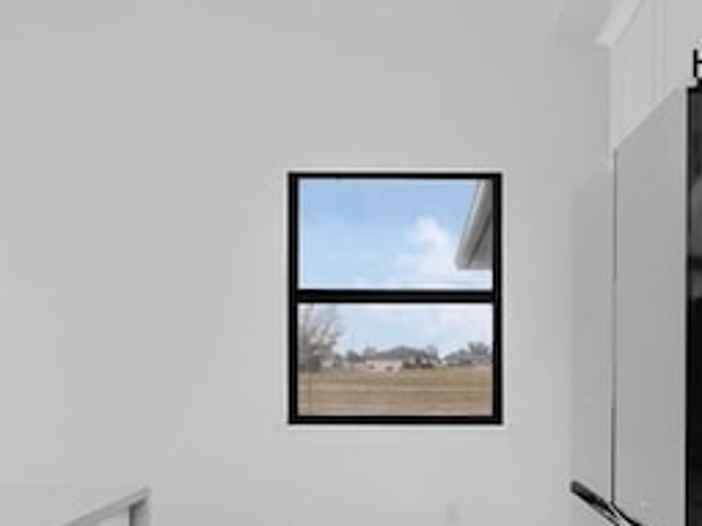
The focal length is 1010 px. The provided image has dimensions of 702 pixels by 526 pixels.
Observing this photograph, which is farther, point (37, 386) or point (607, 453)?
point (37, 386)

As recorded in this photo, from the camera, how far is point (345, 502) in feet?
16.6

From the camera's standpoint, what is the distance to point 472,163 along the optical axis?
5.15m

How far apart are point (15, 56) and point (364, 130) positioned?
1.82 meters

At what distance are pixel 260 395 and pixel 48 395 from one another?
1.09m

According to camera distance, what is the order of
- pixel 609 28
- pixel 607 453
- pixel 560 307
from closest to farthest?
1. pixel 607 453
2. pixel 609 28
3. pixel 560 307

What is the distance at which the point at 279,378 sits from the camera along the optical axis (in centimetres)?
514

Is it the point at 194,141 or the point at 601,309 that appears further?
the point at 194,141

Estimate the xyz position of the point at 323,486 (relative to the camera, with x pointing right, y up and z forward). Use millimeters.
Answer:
(-137, -1132, 5077)

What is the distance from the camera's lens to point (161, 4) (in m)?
5.37

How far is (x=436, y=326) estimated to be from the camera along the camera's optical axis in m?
5.18

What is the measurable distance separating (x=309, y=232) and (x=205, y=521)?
157 centimetres

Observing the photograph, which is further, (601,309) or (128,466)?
(128,466)

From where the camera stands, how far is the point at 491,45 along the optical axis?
5191mm

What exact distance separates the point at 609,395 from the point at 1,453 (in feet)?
12.9

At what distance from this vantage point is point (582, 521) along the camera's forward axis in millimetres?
2439

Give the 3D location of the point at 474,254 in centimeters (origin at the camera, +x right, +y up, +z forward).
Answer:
(64, 4, 519)

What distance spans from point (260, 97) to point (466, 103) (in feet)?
3.43

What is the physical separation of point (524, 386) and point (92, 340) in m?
2.21

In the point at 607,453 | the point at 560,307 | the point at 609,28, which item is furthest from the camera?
the point at 560,307

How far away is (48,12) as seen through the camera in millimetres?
5434

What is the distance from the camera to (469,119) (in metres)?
5.17

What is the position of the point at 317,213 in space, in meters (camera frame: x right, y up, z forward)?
(-0.16, 0.25, 5.29)
